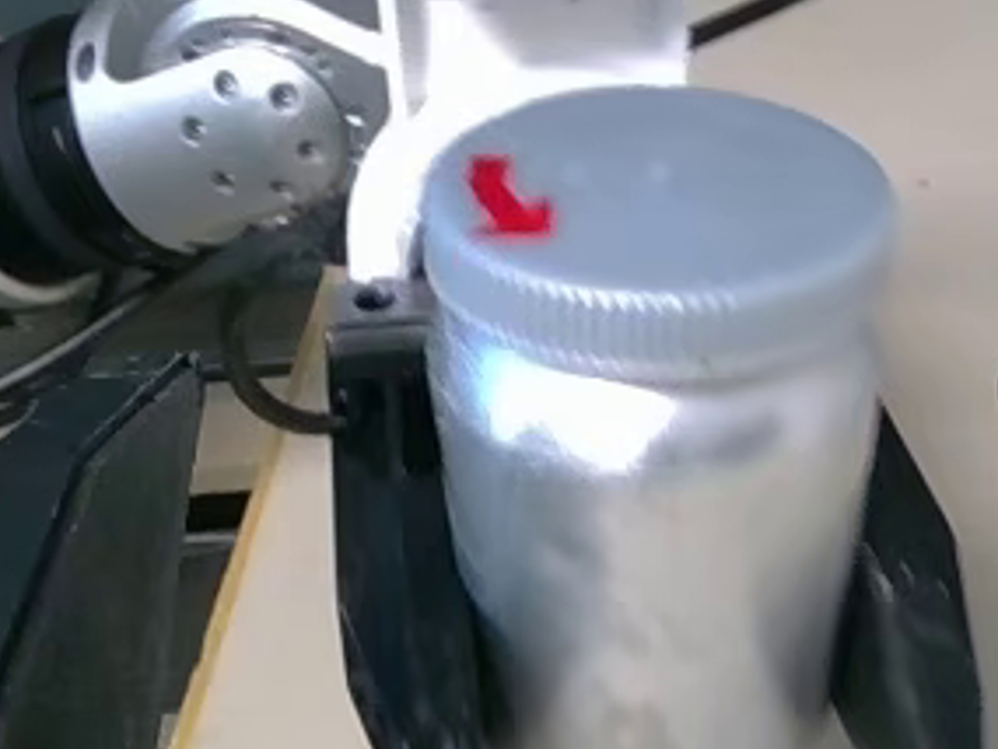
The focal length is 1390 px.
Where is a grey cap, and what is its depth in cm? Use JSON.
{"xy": [628, 232], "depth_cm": 14.0}
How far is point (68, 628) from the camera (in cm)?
9.0
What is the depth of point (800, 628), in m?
0.16
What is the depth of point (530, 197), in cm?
14.8
